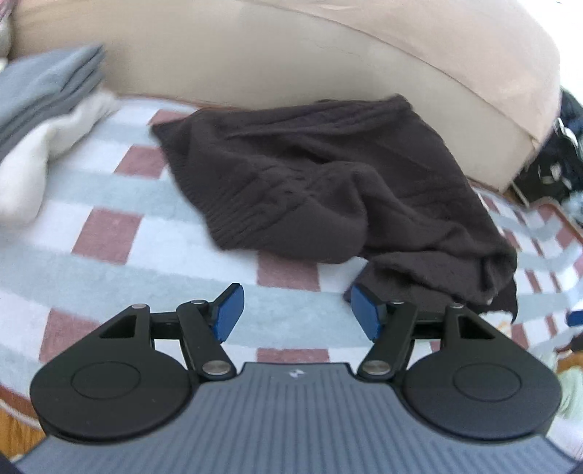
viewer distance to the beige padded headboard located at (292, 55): 41.5 cm
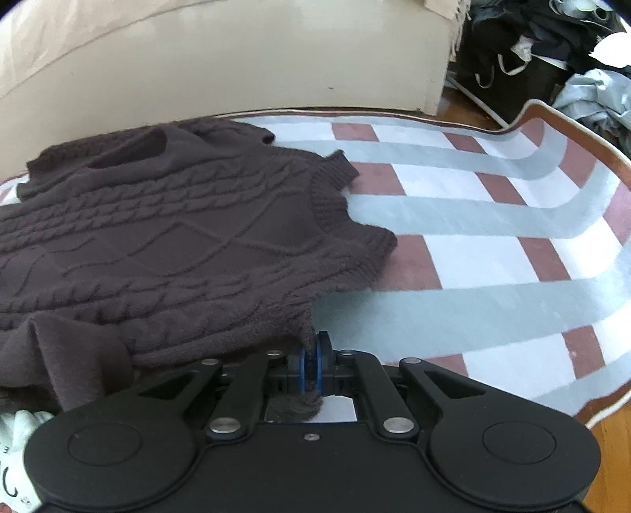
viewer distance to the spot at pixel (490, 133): 43.2 cm
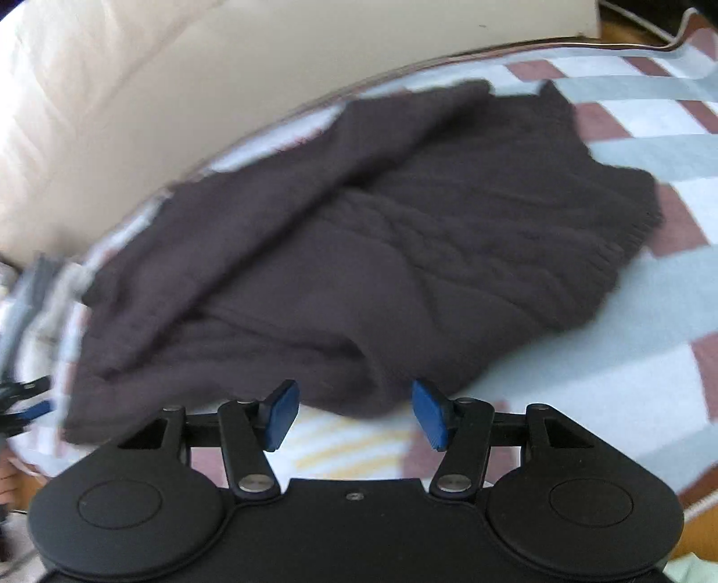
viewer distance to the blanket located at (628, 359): 14.4 cm
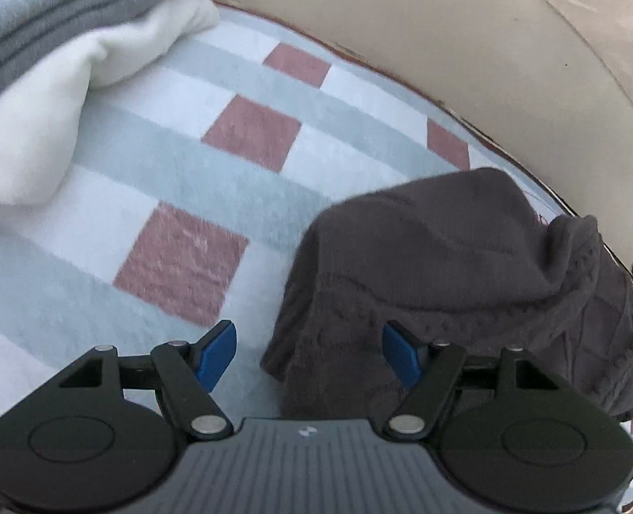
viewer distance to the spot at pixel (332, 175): 27.0 cm
